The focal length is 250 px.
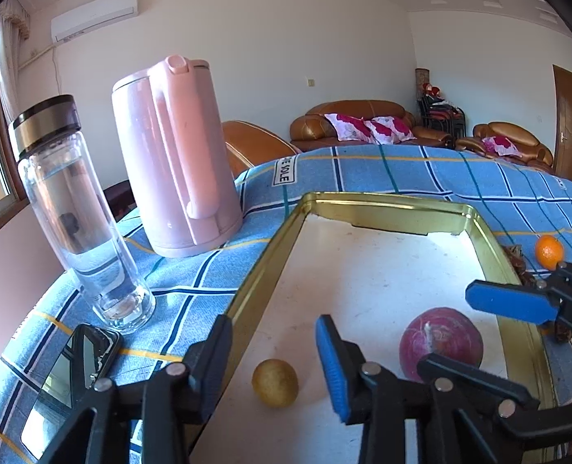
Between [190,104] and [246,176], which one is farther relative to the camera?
[246,176]

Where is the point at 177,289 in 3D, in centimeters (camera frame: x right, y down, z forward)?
(-10.9, 5.7, 23.0)

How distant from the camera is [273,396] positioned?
0.369ft

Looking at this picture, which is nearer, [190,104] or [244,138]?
[190,104]

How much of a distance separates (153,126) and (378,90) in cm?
372.0

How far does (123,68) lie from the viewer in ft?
4.815

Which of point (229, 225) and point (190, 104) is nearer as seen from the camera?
point (190, 104)

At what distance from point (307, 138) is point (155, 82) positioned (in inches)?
94.33

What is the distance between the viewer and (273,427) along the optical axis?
10.8 centimetres

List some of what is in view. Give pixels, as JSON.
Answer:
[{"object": "air conditioner", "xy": [94, 14]}]

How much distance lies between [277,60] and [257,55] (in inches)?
9.07

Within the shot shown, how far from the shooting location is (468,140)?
2540mm

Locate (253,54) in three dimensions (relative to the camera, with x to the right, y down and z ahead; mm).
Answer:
(-298, -1820, 2053)

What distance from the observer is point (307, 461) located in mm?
88

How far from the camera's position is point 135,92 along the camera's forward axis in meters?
0.190

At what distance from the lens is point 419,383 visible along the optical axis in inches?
2.57

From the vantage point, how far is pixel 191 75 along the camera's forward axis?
0.162 m

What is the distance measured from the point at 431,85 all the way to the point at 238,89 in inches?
126.50
